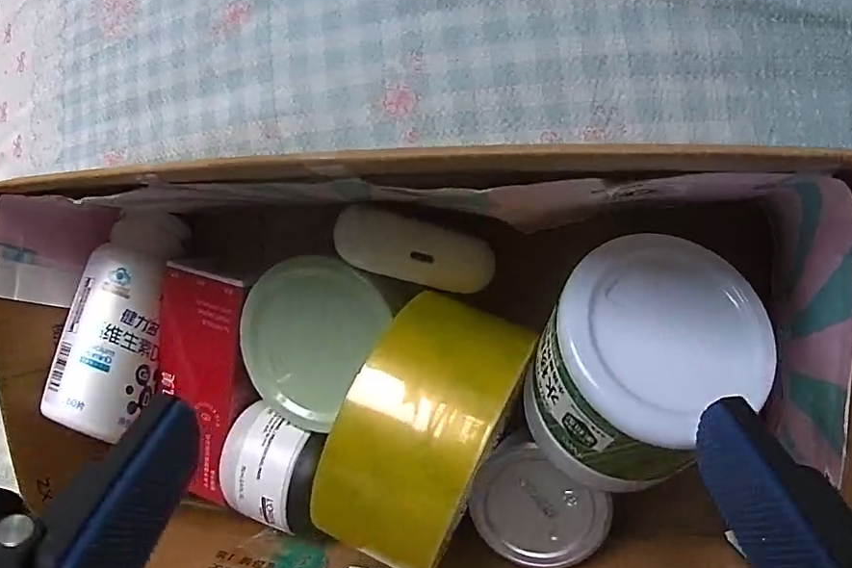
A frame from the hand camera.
> Which way in the image should the yellow tape roll be dragged so it ends up nearer the white pill bottle seen at (103,370), left or right?
a. left b. right
a.
> Which side of the yellow tape roll, left or right as the camera sees it, would you poke so that it slides farther from the white pill bottle seen at (103,370)?
a. left b. right
a.
> Is the horizontal gap from the cardboard box seen at (199,305) to the right edge bigger than half the image width?
a. yes b. no
a.
